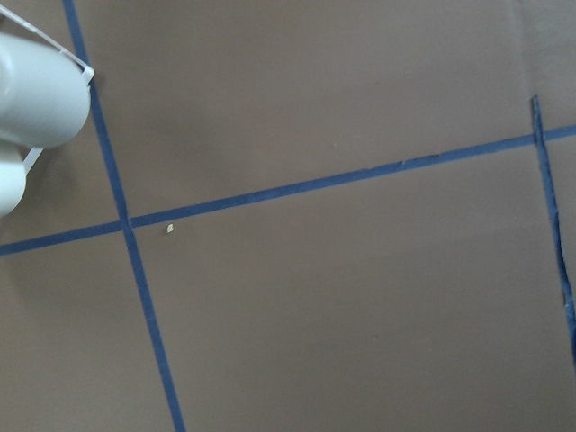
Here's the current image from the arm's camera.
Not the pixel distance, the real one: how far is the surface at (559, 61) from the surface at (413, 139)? Around 15.6 centimetres.
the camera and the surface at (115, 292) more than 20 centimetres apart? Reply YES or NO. YES
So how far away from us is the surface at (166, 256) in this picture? Roughly 39.3 centimetres from the viewpoint.
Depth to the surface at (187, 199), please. That's 39.0 centimetres.
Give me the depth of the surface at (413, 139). Roughly 39.3 centimetres.
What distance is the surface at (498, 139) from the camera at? I'd say 39.6 centimetres.
